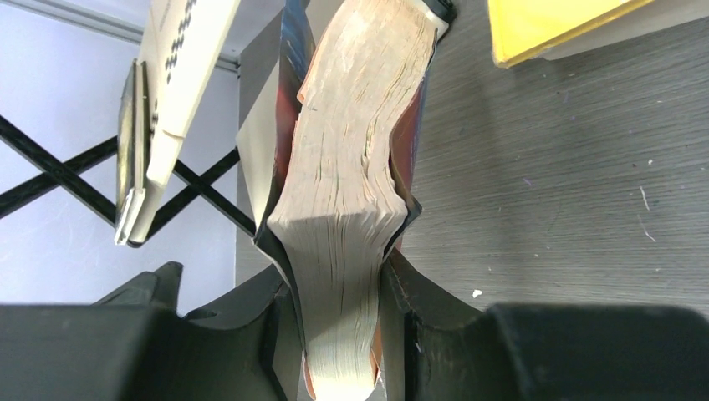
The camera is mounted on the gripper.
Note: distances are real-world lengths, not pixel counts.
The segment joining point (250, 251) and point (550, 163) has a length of 0.598 metres.
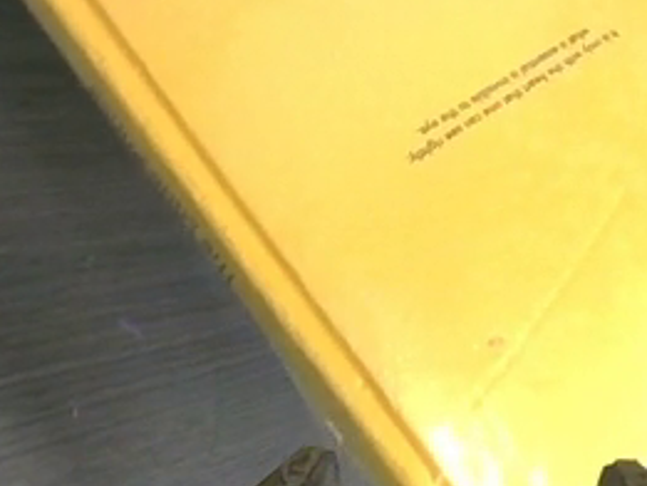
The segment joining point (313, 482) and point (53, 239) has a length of 0.219 metres.
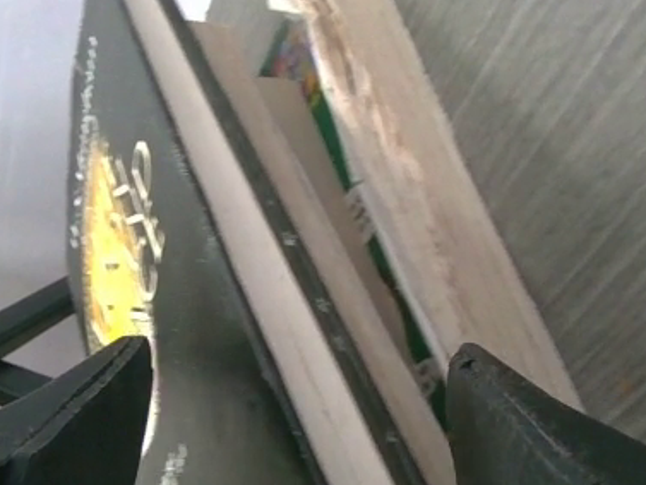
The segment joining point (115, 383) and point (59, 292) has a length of 0.361 metres.
